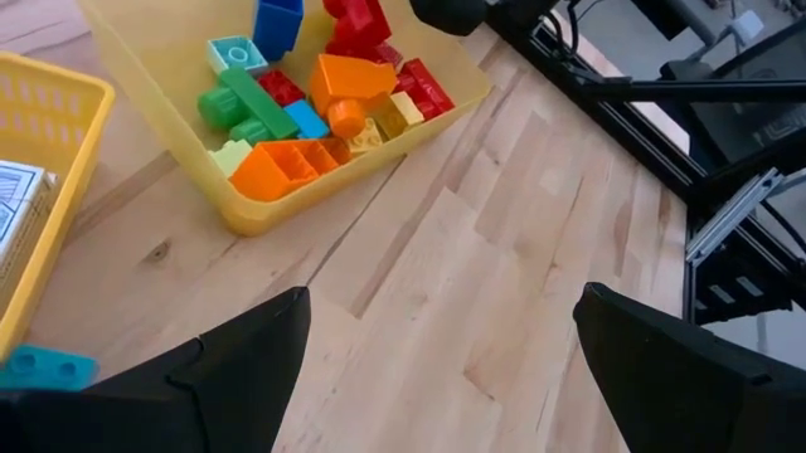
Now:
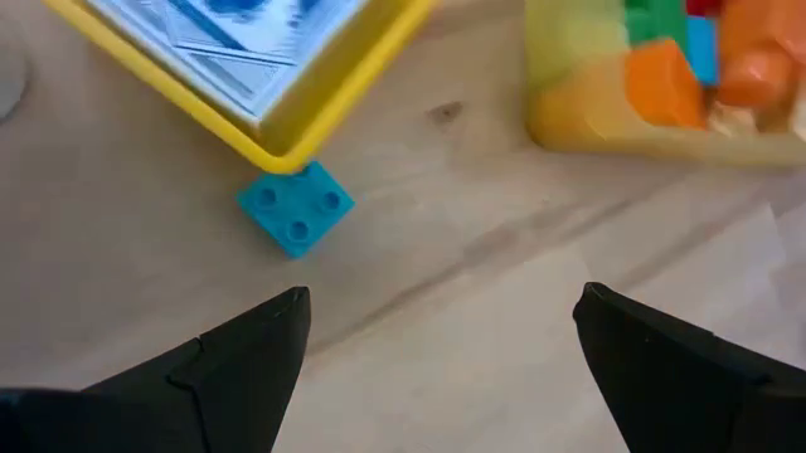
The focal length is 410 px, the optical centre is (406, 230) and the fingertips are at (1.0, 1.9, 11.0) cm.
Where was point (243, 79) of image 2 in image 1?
out of view
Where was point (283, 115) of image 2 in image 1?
out of view
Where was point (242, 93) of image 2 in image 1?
out of view
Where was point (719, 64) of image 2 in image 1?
[325, 120]
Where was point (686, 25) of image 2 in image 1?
[288, 114]
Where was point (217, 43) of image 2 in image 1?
out of view
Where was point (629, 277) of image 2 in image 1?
[366, 292]
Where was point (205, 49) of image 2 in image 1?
out of view
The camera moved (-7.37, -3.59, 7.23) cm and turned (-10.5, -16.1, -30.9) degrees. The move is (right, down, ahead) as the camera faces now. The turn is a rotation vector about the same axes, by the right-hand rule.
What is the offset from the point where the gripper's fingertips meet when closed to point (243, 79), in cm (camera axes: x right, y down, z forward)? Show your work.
Match in image 1: out of view, so can't triangulate
Depth by eye ≈ 12.8 cm
Right of the camera = (x - centre x) × depth / focal length = (243 - 406) × 12.8 / 410 = -5.1 cm
Down from the camera = (y - centre y) × depth / focal length = (79 - 230) × 12.8 / 410 = -4.7 cm
Offset = (right, down, depth) - fingertips = (-5.1, -4.7, 12.8) - (1.0, 1.9, 11.0) = (-6.1, -6.6, 1.8) cm
Would closing now pinch that exact spot? no
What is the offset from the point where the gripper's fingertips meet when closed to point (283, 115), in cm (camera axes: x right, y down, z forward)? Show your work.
Match in image 1: out of view, so can't triangulate
Depth by eye ≈ 13.4 cm
Right of the camera = (x - centre x) × depth / focal length = (283 - 406) × 13.4 / 410 = -4.0 cm
Down from the camera = (y - centre y) × depth / focal length = (115 - 230) × 13.4 / 410 = -3.8 cm
Offset = (right, down, depth) - fingertips = (-4.0, -3.8, 13.4) - (1.0, 1.9, 11.0) = (-5.0, -5.7, 2.4) cm
Would closing now pinch that exact spot? no
